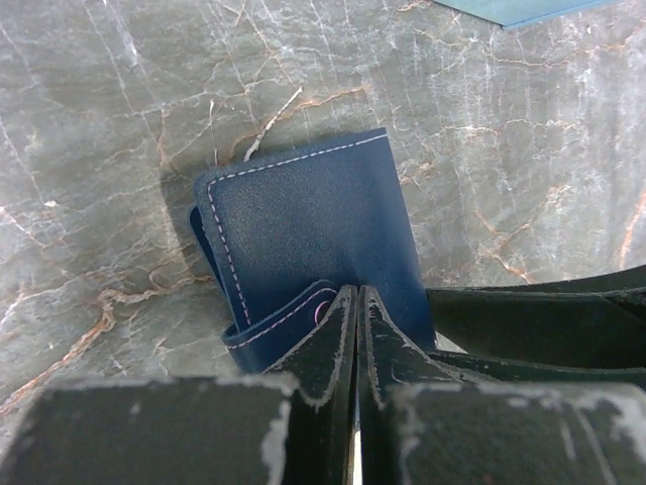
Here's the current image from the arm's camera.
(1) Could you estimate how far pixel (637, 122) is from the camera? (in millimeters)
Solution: 295 mm.
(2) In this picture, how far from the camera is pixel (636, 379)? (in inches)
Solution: 4.1 in.
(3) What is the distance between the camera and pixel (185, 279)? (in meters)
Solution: 0.139 m.
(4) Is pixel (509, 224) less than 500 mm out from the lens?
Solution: Yes.
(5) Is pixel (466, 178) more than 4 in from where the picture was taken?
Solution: Yes.
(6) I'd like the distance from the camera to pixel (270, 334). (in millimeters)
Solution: 131 mm.
